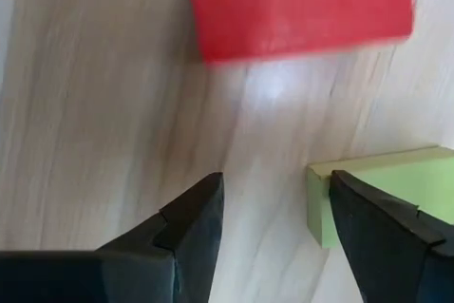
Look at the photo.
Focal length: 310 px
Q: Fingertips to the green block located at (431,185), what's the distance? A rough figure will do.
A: 2 inches
